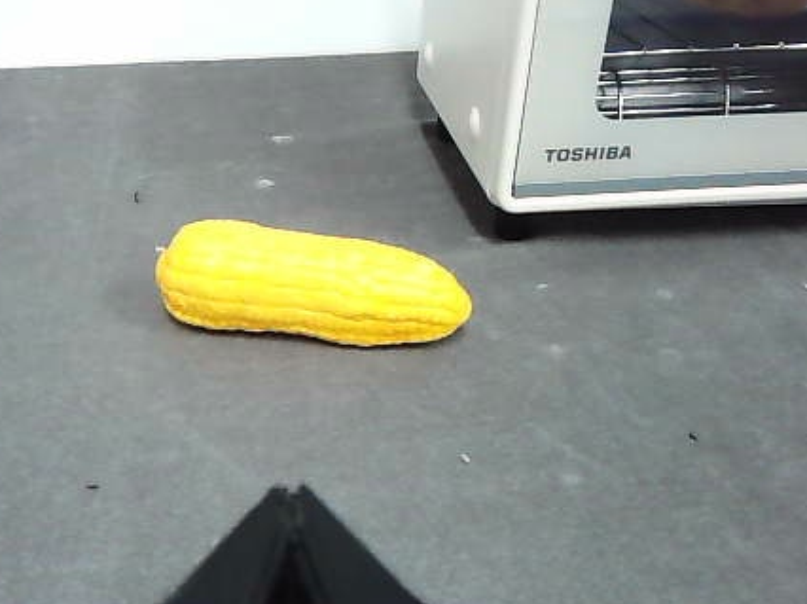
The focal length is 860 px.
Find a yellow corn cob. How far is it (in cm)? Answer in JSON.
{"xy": [233, 275], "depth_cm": 35.7}
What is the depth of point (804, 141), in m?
0.409
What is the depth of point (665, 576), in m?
0.262
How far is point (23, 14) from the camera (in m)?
0.698
